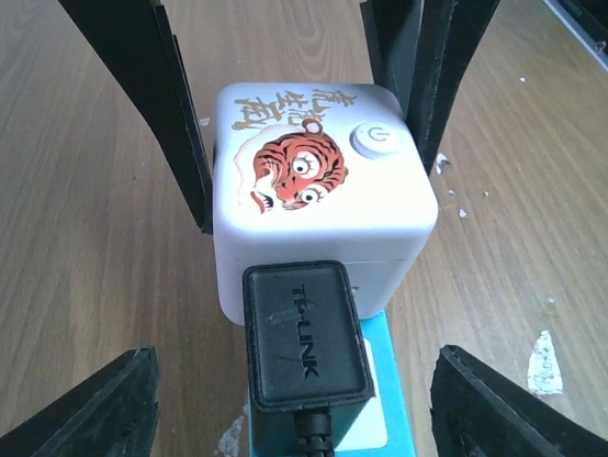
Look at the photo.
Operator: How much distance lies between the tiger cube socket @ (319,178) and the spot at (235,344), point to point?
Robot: approximately 3.8 inches
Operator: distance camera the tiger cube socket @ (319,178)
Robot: approximately 4.2 inches
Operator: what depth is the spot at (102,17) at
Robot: approximately 3.2 inches
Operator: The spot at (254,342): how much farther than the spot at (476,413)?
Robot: approximately 1.0 inches
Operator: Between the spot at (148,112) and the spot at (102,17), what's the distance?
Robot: approximately 0.9 inches
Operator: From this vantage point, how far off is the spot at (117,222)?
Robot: approximately 8.2 inches
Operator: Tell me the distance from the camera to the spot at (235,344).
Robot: approximately 6.9 inches
